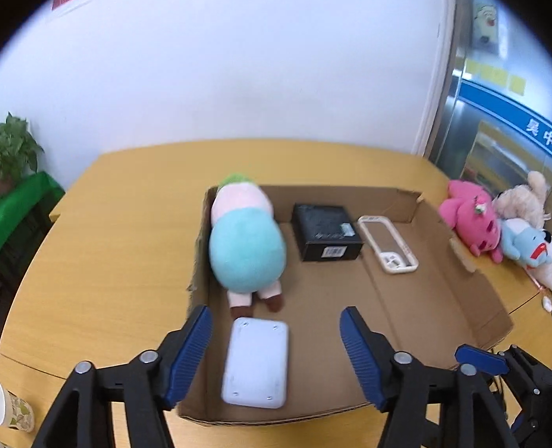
How far into the scene is the black box located at [327, 235], counting from the camera (cm)? 35.1
What's the straight distance from the pink plush located at [470, 220] over to the point at [335, 366] (cm)? 44.2
Can you see whether the teal plush toy located at [246, 247] or the point at [273, 382] is farther from the camera? teal plush toy located at [246, 247]
which of the cardboard box located at [470, 306] and the pink plush located at [470, 220] does the camera see from farther away pink plush
Depth check: is the point at [248, 294] in front of the point at [342, 437] from the camera's point of view? no
distance camera the point at [335, 366]
I need it in cm. 23.8
